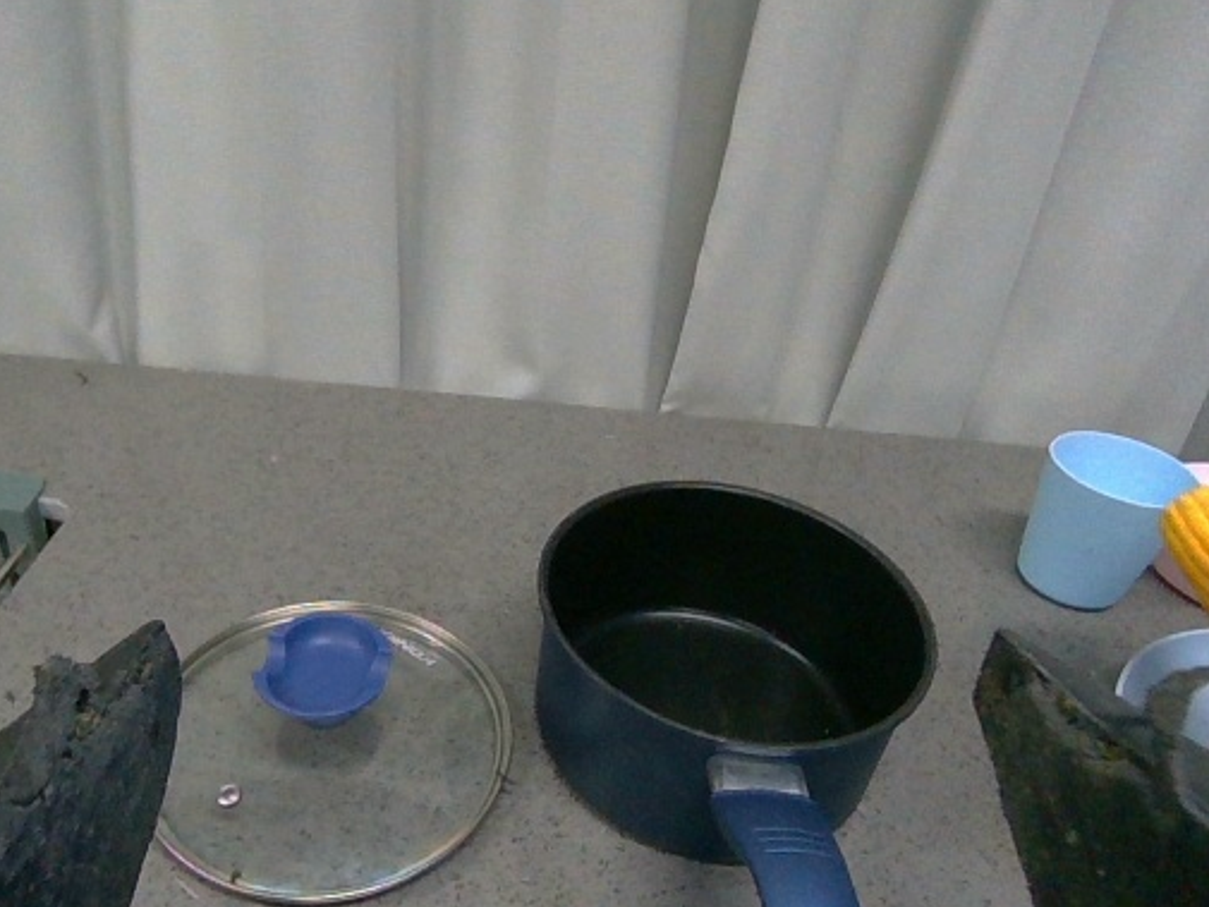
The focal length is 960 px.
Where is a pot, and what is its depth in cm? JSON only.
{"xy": [736, 661], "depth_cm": 49.1}
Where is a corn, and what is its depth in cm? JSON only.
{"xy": [1205, 527], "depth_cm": 38.1}
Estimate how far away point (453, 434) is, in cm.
67.6
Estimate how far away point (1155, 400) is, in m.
0.680
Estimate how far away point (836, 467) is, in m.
0.670
